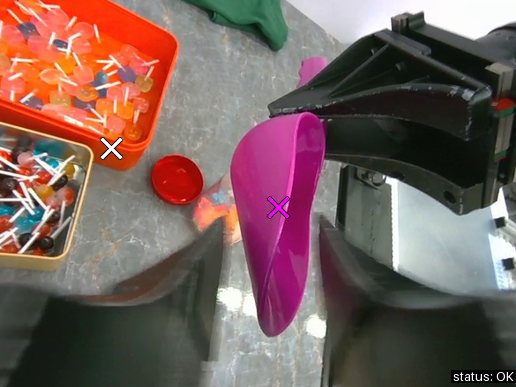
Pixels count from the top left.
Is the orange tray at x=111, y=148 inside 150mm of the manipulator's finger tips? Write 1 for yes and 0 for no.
0
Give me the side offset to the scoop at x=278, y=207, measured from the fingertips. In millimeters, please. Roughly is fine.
right: 3mm
